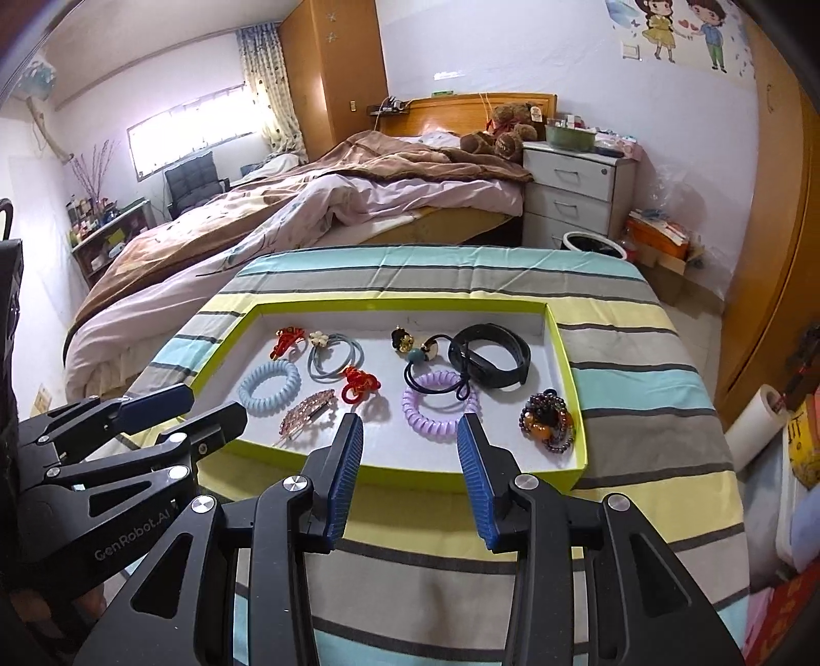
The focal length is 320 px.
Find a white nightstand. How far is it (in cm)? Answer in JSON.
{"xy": [579, 190], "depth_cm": 95.7}
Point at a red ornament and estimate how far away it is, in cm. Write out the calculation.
Position in the image: (360, 382)
Edge pixels: (346, 368), (364, 395)
Span in the image = √((364 - 346)² + (395 - 368)²) = 32 px
True span ≈ 2.4 cm
Depth = focal length · true span / span in the image = 320 · 2.4 / 32 = 24.0 cm
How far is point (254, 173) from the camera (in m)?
2.161
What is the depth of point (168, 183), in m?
1.777
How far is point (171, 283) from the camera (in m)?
0.579
